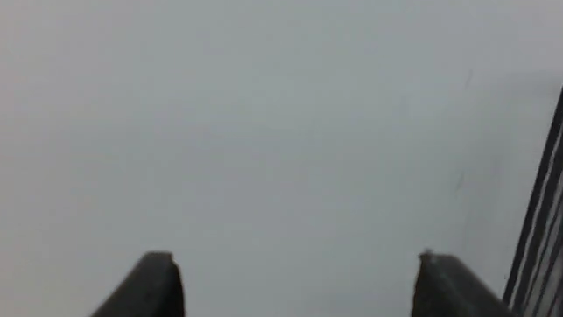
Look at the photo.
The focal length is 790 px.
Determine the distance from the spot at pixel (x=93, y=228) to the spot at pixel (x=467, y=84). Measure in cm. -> 18.3cm
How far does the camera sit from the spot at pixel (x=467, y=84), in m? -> 0.303m
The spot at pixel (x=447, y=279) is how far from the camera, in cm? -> 10.4cm
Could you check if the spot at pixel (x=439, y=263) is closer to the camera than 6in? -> yes
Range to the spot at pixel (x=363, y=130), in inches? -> 12.6in
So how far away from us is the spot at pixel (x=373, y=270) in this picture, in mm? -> 366mm
